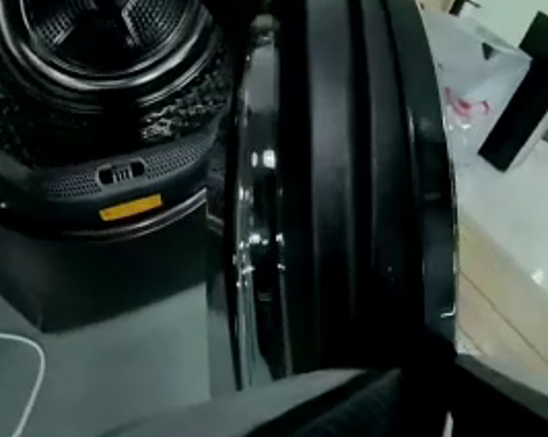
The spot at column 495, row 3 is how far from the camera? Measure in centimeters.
153.2 cm.
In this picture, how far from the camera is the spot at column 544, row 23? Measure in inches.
44.5 in.
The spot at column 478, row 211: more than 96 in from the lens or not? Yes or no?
No.
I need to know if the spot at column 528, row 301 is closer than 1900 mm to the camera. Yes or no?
Yes.
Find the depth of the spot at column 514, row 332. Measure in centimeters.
88.0 cm.
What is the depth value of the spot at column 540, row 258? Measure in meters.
1.270 m.
